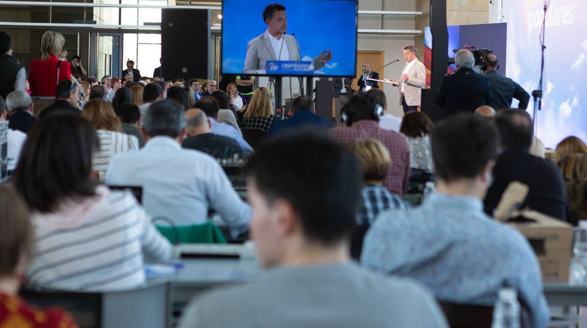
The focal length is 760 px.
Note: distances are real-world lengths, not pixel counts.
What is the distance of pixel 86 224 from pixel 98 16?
1533 centimetres

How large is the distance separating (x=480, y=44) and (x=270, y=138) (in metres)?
12.5

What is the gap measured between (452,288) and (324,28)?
6322 millimetres

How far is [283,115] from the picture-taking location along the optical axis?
11.5m

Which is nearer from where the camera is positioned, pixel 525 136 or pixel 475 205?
pixel 475 205

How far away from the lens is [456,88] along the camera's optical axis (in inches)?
295

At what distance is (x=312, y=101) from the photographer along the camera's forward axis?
7.15 metres

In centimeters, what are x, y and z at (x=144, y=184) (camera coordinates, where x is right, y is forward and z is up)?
(-67, 341, -9)

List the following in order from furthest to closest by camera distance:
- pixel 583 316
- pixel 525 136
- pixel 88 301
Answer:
pixel 583 316
pixel 525 136
pixel 88 301

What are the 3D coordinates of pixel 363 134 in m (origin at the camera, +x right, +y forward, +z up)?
(0.45, 4.88, 0.19)

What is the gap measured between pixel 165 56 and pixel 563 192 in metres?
5.41

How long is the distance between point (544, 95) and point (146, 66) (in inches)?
392

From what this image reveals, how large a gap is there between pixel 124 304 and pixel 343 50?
6130 millimetres

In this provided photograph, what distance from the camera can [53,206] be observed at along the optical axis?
2.15m

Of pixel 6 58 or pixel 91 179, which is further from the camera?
pixel 6 58

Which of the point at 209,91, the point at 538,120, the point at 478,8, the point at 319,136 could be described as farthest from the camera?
the point at 478,8

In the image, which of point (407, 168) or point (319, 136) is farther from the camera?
point (407, 168)

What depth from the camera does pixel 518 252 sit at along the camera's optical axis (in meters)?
1.87

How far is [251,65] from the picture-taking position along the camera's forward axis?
26.2ft

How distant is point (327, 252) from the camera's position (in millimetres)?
1120

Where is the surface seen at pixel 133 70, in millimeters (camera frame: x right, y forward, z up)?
(-3117, 14782, 1819)

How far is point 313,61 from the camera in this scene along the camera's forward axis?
7992mm

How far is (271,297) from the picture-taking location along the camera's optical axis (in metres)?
1.04
